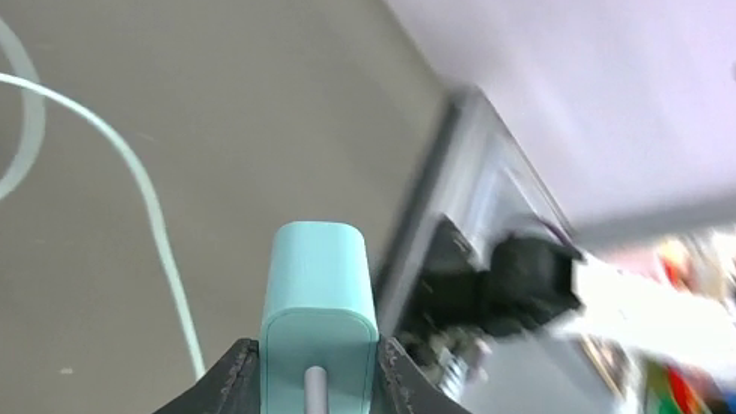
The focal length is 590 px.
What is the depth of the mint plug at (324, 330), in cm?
13.1
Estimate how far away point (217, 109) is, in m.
0.461
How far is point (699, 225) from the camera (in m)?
0.772
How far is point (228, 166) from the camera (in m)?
0.460
